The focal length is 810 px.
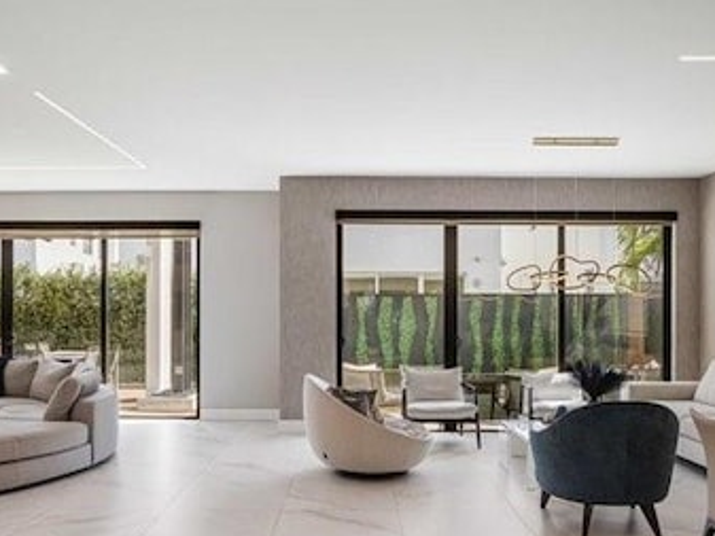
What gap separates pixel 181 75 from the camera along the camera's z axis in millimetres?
5355

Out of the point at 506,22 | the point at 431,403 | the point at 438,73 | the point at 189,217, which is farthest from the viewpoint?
the point at 189,217

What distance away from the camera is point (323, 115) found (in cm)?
635

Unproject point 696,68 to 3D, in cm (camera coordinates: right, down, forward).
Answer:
(213, -124, 520)

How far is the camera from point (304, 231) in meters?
8.93

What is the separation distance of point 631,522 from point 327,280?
4628 mm

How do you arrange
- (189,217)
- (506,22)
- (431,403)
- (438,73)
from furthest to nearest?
(189,217) > (431,403) > (438,73) > (506,22)

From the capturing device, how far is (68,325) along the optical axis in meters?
10.2

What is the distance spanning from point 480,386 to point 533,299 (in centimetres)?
116

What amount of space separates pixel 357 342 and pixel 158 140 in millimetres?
3204

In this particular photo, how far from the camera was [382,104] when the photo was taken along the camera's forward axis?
6041 millimetres

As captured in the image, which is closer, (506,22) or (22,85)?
(506,22)

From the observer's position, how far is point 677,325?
8.97 m

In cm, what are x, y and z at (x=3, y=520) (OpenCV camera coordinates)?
(-225, 160, 498)

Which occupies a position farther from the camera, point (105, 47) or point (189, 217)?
point (189, 217)

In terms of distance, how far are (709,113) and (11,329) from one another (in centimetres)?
826

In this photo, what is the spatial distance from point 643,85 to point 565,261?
12.2ft

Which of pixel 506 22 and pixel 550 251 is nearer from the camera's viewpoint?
pixel 506 22

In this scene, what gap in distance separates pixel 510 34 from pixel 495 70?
642mm

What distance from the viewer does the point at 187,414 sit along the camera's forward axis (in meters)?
10.1

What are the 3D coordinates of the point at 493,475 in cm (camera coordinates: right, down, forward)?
(110, 169, 644)

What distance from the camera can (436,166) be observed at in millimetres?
8420

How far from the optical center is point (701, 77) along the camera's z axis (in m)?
5.37
